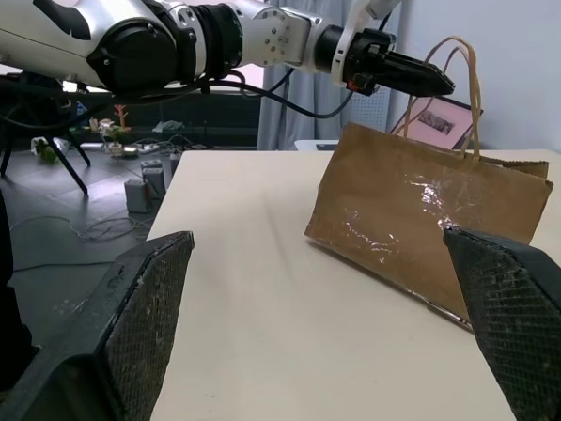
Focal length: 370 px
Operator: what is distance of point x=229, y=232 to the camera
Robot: 43.1 cm.
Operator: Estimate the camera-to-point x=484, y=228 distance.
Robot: 30.4 cm.
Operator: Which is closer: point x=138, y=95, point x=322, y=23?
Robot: Point x=138, y=95.
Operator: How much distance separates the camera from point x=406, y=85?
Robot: 36.0 cm.
